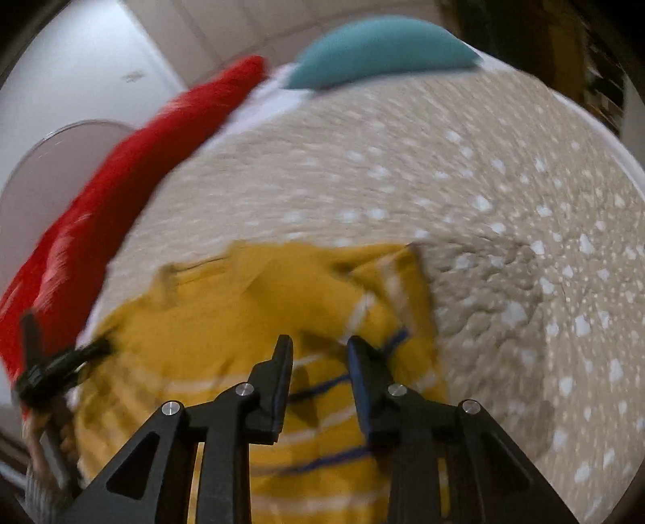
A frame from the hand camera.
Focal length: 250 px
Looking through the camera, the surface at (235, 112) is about sixty-three centimetres away.
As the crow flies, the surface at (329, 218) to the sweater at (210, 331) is fourteen centimetres.
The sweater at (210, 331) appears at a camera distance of nineteen centimetres.
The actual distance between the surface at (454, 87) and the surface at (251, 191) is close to thirty-six centimetres.
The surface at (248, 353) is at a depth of sixteen centimetres.
